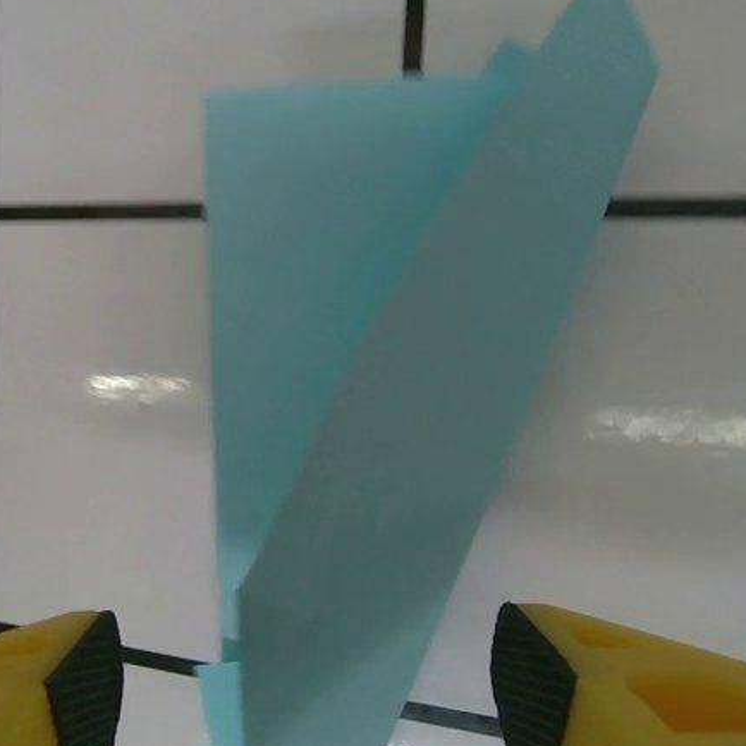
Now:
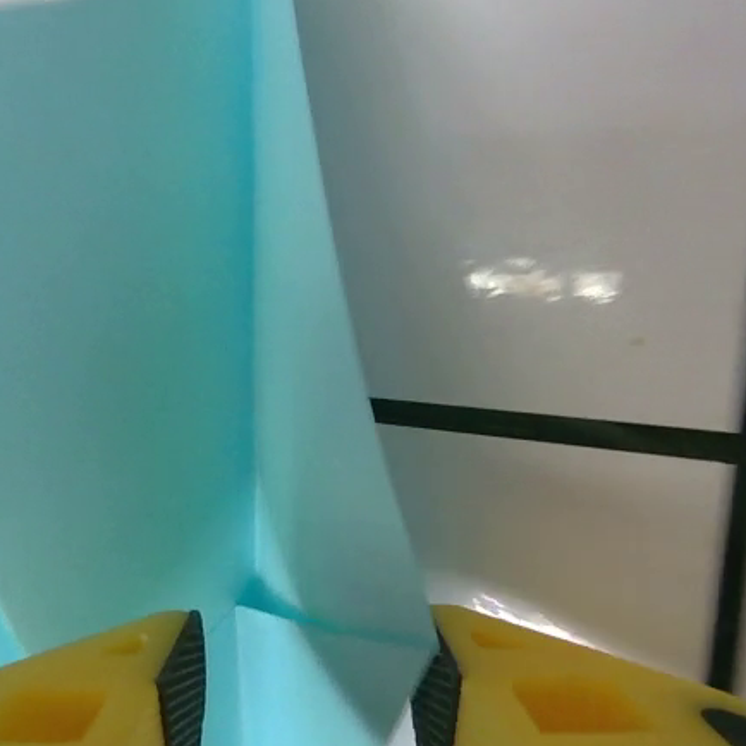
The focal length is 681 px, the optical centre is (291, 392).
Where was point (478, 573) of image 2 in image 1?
out of view
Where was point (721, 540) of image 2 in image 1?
out of view
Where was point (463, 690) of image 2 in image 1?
on the gripper
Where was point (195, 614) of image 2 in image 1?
on the gripper
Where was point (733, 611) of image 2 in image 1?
out of view
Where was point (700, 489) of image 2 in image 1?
out of view
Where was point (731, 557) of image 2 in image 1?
out of view
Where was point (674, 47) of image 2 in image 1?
out of view
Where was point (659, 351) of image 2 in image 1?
out of view
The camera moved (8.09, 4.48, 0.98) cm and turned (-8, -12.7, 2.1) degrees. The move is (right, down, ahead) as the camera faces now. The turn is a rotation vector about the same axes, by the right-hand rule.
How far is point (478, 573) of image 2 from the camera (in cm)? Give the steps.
Match in image 1: out of view, so can't triangulate
Depth by eye ≈ 10.3 cm
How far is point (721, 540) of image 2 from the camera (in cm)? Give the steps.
Match in image 1: out of view, so can't triangulate
Depth by eye ≈ 8.6 cm
